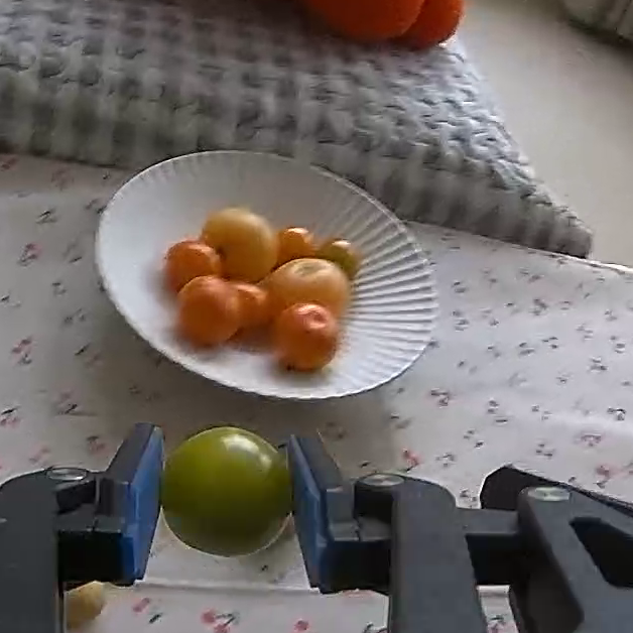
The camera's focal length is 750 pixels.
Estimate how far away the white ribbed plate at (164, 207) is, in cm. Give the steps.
Physical size ≈ 21.2 cm
Opposite edges: (100, 220), (431, 330)
Size in pixels = √((431 - 100)² + (330 - 220)²) = 349 px
Depth = focal length · physical size / size in pixels = 750 · 21.2 / 349 = 45.6 cm
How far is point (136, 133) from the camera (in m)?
0.540
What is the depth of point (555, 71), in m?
1.941
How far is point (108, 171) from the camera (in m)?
0.543
